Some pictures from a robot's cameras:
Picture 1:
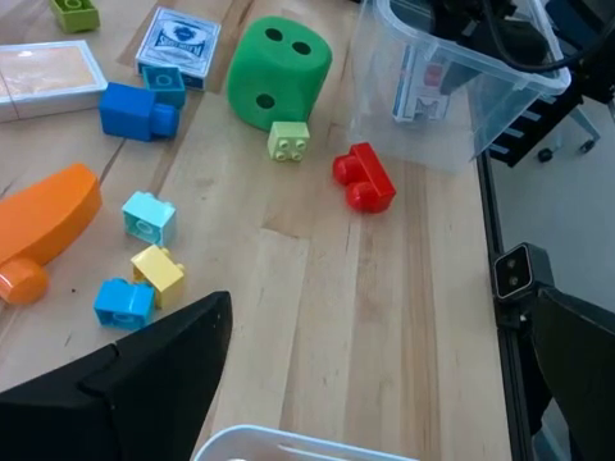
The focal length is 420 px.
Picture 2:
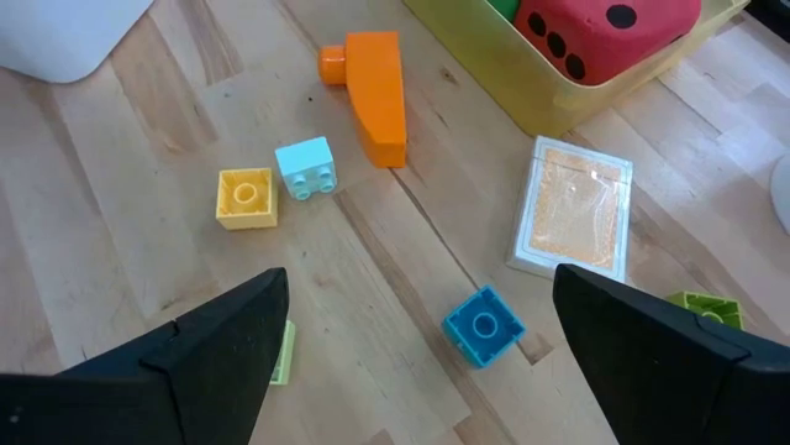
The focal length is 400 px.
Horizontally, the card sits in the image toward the right.
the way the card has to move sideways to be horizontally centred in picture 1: right.
